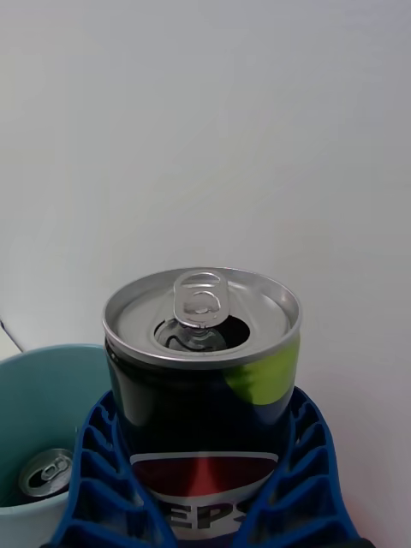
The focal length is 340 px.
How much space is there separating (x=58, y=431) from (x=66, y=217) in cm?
23.4

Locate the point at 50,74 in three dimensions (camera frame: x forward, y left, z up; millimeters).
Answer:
(326, 149, 199)

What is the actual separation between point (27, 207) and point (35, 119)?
131 millimetres

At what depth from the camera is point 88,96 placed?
290 mm

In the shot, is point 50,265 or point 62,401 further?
point 50,265

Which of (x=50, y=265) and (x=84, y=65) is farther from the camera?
(x=50, y=265)

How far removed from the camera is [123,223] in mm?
305

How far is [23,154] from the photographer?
0.426 meters

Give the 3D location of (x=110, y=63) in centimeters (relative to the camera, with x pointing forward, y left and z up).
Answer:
(25.9, 7.1, 16.6)

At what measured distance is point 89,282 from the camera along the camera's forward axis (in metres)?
0.385

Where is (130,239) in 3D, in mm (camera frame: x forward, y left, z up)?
(305, 64, 34)

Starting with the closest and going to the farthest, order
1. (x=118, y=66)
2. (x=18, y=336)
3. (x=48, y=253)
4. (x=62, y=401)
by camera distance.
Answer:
(x=118, y=66), (x=62, y=401), (x=48, y=253), (x=18, y=336)

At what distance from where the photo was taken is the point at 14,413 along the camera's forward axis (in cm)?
31.6

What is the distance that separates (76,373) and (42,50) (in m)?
0.319

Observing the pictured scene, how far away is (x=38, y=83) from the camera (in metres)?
0.348

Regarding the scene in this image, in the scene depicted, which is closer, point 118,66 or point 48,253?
point 118,66

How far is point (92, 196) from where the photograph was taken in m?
0.330

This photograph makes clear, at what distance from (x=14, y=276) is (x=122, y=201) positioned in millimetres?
382

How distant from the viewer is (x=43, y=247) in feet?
1.508

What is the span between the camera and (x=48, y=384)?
0.329 meters

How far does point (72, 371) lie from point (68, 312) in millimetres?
143

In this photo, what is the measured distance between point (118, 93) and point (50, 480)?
14.33 inches

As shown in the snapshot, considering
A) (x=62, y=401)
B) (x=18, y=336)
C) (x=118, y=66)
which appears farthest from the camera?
(x=18, y=336)
